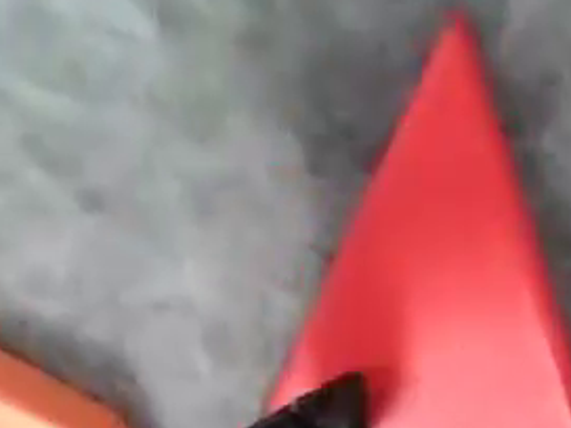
how far is it the spot at pixel 381,393 to the spot at pixel 269,118
a. 1.6 inches
b. 15.2 inches
c. 3.4 inches
d. 7.2 inches
a. 1.6 inches

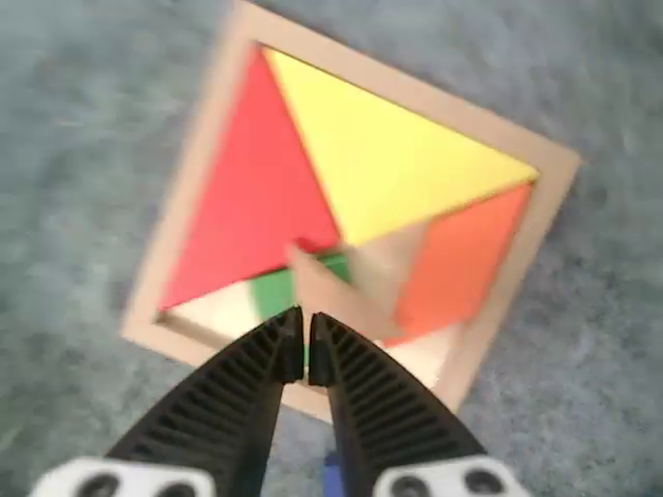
how far is it the spot at pixel 107,280 to the spot at pixel 571,431
a. 7.1 inches
b. 4.3 inches
c. 2.6 inches
d. 11.8 inches
a. 7.1 inches

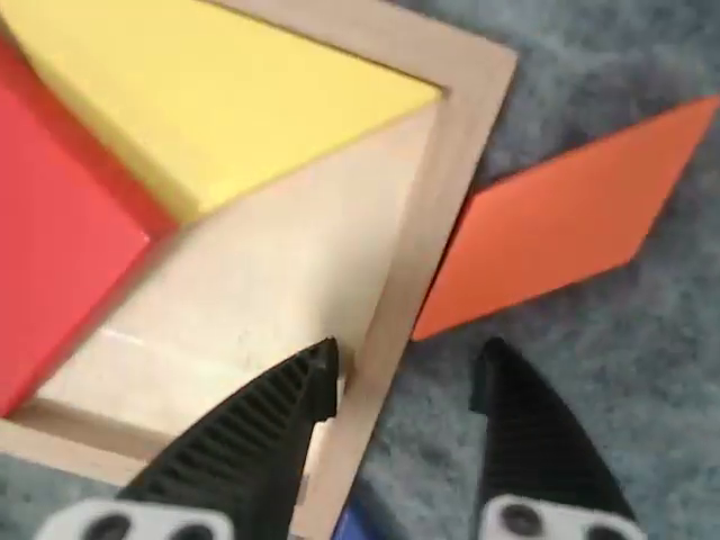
how far is it the spot at pixel 434,479 to the spot at pixel 612,25
a. 15.7 inches
b. 29.3 inches
c. 8.4 inches
d. 4.5 inches
d. 4.5 inches

